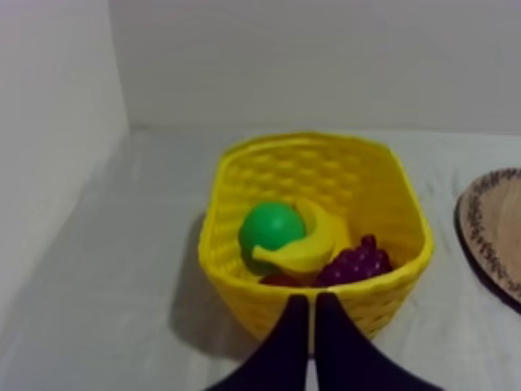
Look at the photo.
Of the yellow basket and the round green fruit, the shallower in depth is the round green fruit.
The real-world width of the round green fruit is close to six centimetres.
From the yellow basket at column 265, row 171 to the round green fruit at column 269, row 228 it is nine centimetres.
